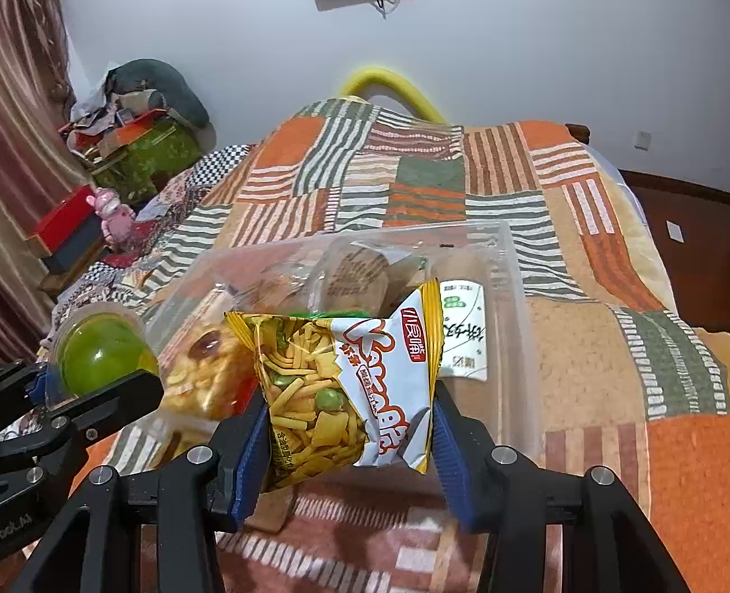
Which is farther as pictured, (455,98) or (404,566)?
(455,98)

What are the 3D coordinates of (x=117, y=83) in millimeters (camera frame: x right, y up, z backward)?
(-1227, 1101, -1163)

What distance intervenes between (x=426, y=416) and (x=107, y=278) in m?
0.916

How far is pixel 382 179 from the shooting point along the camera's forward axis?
0.523 meters

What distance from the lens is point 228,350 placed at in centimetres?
20.5

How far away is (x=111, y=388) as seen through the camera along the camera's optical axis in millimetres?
100

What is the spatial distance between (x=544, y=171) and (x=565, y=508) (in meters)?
0.538

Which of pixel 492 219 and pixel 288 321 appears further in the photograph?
pixel 492 219

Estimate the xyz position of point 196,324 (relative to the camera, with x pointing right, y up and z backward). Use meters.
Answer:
(-0.129, -0.021, -0.245)

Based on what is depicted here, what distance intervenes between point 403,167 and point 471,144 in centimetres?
15.4

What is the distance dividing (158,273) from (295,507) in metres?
0.476

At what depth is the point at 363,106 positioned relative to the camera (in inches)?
28.82

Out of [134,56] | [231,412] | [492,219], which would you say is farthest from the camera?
[134,56]

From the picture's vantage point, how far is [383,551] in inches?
5.84

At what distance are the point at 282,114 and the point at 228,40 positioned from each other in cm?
47.1

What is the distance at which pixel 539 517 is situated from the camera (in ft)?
0.173

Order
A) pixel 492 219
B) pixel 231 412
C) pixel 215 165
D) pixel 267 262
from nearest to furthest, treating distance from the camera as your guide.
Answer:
pixel 231 412
pixel 267 262
pixel 492 219
pixel 215 165

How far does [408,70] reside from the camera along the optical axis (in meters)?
1.212

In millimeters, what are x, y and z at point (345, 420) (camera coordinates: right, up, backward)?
(-6, -37, -99)

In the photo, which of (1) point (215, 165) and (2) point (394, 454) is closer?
(2) point (394, 454)

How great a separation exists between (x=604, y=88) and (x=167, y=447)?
1.744m

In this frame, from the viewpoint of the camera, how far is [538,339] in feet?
0.712

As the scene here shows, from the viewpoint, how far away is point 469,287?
0.610ft
